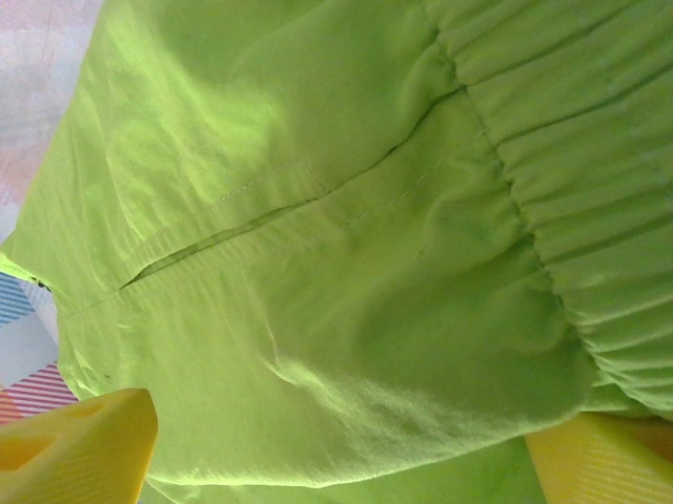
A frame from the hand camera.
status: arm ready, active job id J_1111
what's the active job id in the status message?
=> it's J_1111
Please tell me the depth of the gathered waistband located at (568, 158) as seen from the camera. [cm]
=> 6.3 centimeters.
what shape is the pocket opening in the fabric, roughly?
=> it's a long, thin slit running diagonally.
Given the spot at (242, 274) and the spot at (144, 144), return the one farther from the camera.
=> The spot at (144, 144).
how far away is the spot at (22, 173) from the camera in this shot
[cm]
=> 33.9 centimeters.
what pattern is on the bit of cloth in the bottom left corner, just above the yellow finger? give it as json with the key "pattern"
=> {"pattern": "striped"}
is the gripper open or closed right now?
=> it's open, with its two fingers well apart.
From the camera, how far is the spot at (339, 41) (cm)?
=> 8.1 centimeters.
